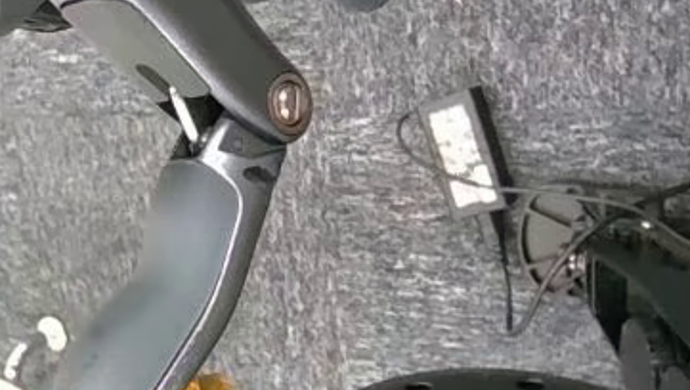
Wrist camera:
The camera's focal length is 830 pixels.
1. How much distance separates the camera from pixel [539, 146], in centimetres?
The depth is 72.6 centimetres.
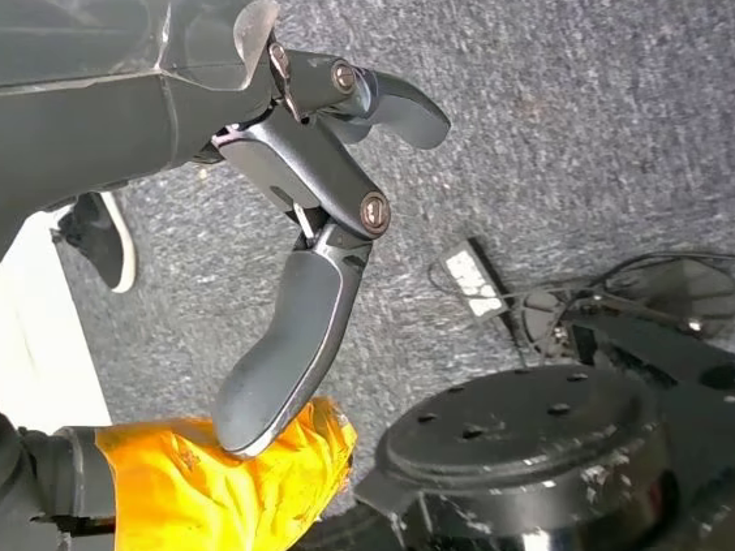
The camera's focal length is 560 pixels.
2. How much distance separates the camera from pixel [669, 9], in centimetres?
The depth is 60.5 centimetres.
